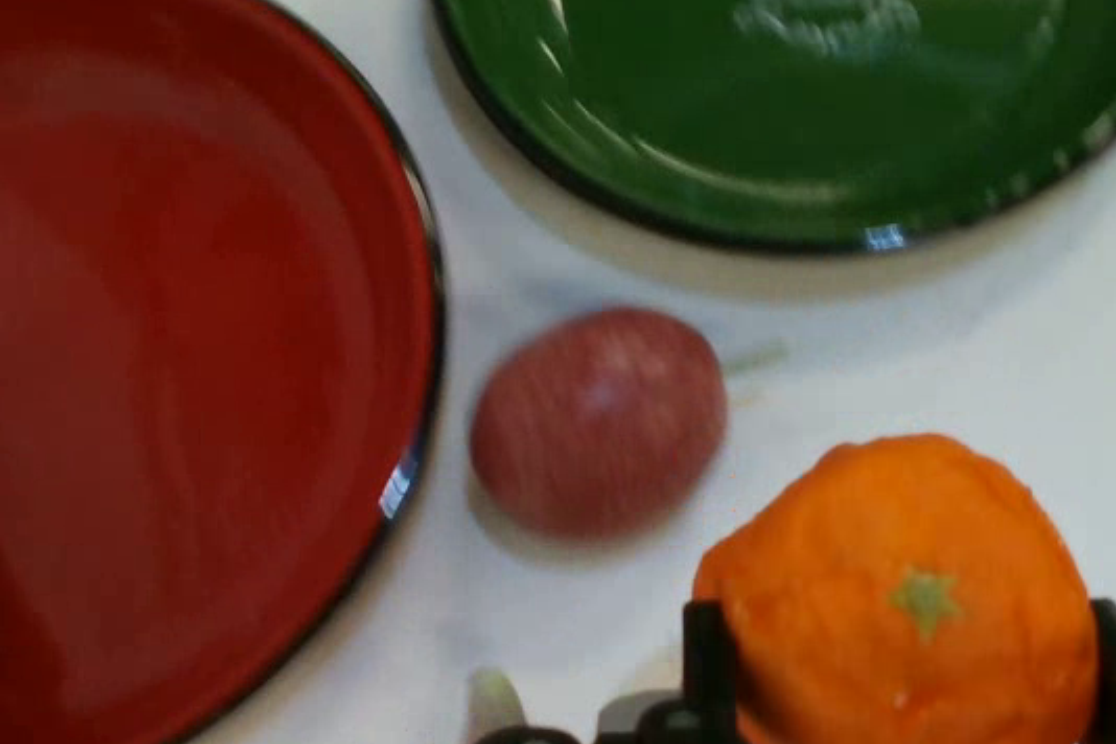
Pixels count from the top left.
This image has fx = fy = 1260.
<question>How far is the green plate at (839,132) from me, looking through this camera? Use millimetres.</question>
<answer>The green plate at (839,132) sits about 376mm away.</answer>
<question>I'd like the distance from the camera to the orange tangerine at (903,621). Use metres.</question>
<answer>0.16m, roughly.</answer>
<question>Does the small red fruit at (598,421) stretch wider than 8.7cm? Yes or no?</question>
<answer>no</answer>
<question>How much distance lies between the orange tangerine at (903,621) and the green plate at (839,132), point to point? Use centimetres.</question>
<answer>~25cm</answer>
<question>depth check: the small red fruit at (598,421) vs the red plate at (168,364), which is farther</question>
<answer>Farther: the red plate</answer>
